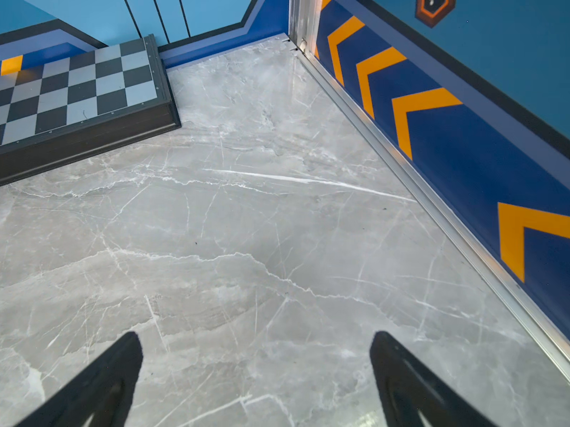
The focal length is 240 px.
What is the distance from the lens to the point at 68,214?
0.237m

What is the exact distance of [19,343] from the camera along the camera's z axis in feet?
0.596

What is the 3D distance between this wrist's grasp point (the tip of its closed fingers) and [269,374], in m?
0.115

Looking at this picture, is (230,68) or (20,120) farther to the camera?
(230,68)

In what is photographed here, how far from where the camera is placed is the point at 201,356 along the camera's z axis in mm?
190

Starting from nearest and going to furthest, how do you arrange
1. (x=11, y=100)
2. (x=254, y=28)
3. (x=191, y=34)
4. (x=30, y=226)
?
(x=30, y=226) → (x=11, y=100) → (x=191, y=34) → (x=254, y=28)

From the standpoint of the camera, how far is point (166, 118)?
286mm

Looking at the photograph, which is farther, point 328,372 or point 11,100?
point 11,100

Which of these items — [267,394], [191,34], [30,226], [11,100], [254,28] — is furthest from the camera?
[254,28]

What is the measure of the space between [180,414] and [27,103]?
14.71 inches

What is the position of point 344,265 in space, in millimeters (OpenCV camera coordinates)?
(53, 44, 230)

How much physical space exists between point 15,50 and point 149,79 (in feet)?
0.645

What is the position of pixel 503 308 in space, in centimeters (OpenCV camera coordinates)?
(17.7, 7.3, 22.3)

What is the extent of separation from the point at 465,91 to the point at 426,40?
0.220 ft

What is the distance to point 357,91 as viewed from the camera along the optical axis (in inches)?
15.41

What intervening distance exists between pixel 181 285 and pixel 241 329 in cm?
6.7

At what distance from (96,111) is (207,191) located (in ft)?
0.537

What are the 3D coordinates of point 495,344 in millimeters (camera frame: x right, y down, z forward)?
(161, 95, 211)

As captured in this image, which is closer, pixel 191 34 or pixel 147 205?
pixel 147 205

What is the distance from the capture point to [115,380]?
0.244ft

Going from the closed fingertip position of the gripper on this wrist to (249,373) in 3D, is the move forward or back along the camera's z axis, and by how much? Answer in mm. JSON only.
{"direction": "forward", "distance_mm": 92}

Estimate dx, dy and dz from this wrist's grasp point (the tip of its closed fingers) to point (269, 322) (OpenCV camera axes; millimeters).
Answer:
(-3, 37, 109)

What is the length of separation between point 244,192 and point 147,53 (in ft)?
0.797

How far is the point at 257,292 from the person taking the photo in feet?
0.704

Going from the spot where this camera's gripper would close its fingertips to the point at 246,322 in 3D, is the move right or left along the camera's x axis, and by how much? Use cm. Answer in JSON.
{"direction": "left", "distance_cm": 2.2}

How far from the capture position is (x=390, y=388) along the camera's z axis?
3.53 inches

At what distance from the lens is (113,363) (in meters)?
0.073
